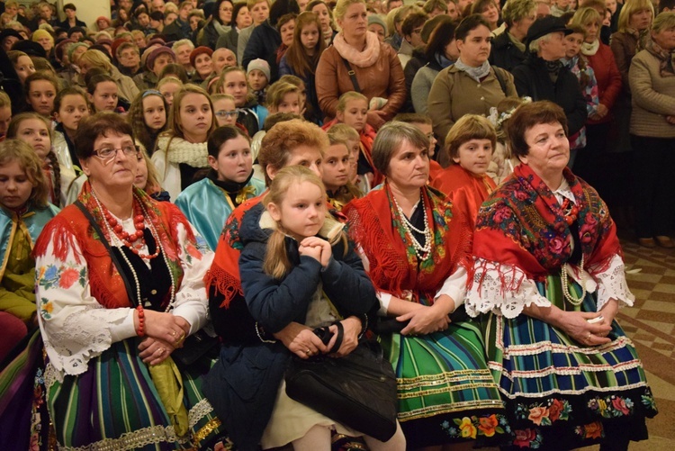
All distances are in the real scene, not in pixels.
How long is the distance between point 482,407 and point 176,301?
120 centimetres

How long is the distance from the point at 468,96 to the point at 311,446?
2.96 meters

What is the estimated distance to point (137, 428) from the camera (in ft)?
8.20

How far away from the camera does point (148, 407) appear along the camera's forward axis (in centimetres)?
252

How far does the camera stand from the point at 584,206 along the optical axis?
115 inches

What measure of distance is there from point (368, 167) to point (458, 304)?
172 centimetres

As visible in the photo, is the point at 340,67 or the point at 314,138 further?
the point at 340,67

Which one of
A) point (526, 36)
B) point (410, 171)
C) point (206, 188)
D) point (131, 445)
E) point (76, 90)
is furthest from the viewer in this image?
point (526, 36)

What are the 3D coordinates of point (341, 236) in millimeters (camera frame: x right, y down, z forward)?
(14, 39, 2615)

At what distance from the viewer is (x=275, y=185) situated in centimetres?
254

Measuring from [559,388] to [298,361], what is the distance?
3.23ft

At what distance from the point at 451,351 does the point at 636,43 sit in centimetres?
458

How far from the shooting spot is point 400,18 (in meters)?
6.63

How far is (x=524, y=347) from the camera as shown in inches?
110

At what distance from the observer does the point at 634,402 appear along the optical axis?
272cm

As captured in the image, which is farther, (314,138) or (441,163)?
(441,163)

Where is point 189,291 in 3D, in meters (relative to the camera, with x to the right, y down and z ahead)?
(-0.56, 0.25, 2.79)

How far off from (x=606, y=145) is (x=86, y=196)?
501 centimetres

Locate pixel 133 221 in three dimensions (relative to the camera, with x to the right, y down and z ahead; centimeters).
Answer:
(-78, -1, 281)

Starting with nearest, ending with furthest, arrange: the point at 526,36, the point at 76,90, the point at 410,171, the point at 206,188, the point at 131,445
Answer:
the point at 131,445
the point at 410,171
the point at 206,188
the point at 76,90
the point at 526,36

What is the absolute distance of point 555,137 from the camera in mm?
2924

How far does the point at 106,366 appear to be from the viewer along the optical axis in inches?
102

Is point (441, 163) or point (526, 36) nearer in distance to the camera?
point (441, 163)
